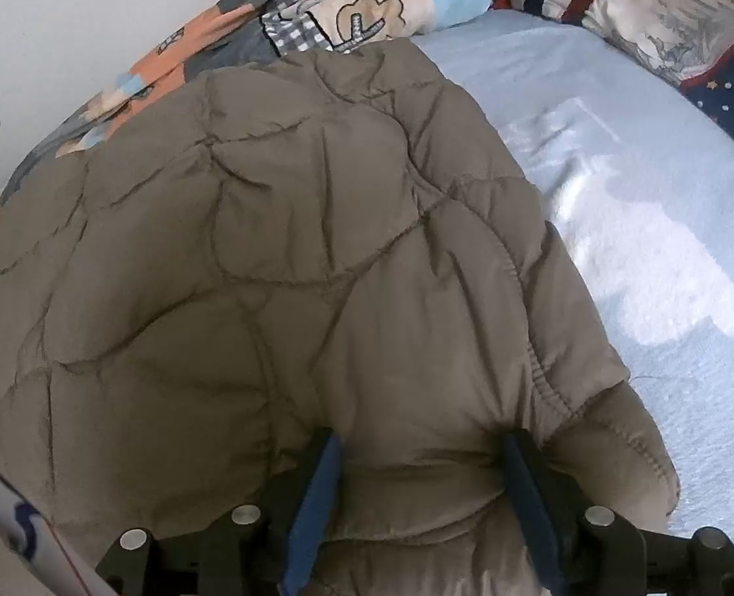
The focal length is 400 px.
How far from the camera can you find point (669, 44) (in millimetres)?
281

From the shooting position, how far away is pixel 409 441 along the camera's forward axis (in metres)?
0.110

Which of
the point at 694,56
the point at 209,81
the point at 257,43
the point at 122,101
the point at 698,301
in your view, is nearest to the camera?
the point at 698,301

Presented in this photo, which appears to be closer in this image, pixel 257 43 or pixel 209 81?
pixel 209 81

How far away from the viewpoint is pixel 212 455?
0.366ft

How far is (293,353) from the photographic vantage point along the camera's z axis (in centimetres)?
12.9

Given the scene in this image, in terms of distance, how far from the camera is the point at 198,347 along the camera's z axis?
0.418 feet

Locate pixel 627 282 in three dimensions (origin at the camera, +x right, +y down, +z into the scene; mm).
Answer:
(133, -11, 174)

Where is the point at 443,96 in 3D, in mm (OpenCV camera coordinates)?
(37, -107, 188)

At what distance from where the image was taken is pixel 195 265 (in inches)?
5.76

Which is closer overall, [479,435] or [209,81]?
[479,435]

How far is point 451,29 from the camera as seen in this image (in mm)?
438

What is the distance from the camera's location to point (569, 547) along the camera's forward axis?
58 millimetres

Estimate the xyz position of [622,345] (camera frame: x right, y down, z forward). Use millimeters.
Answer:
(118, 20, 157)

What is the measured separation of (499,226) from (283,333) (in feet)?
0.282

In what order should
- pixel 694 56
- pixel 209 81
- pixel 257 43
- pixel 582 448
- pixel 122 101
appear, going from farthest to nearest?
1. pixel 122 101
2. pixel 257 43
3. pixel 694 56
4. pixel 209 81
5. pixel 582 448

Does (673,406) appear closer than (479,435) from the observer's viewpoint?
No

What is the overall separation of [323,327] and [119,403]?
8.0 cm

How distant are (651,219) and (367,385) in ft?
0.655

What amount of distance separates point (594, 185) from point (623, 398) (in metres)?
0.169

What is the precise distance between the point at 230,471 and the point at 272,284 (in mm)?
66

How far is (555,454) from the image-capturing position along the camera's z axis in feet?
0.330

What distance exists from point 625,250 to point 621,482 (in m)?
0.147
